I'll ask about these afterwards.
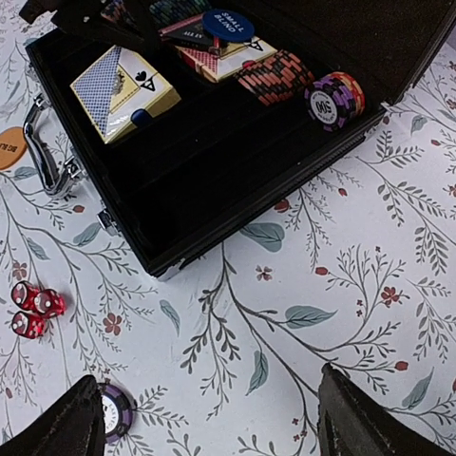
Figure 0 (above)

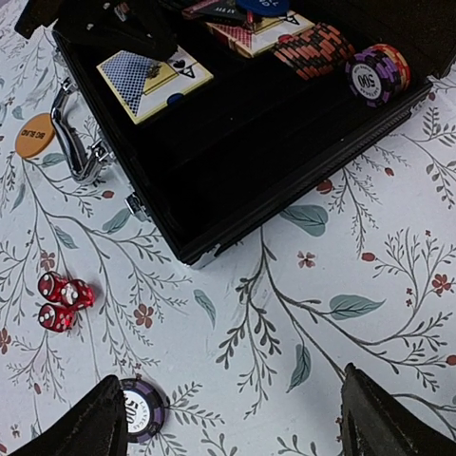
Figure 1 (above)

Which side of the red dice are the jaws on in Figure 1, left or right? right
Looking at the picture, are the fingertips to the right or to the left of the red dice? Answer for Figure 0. right
